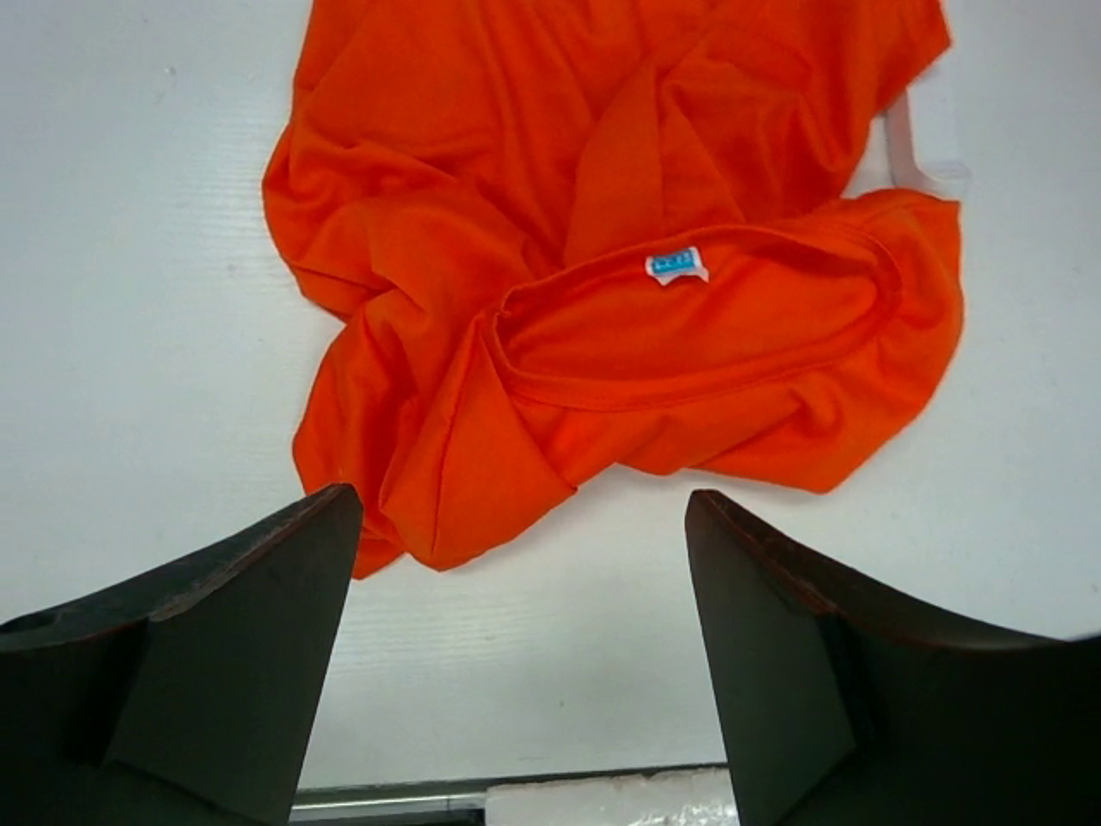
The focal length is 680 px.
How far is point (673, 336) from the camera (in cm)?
31.6
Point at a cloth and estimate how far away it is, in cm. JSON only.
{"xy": [487, 167], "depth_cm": 35.2}
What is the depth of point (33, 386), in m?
0.348
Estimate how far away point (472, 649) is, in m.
0.378
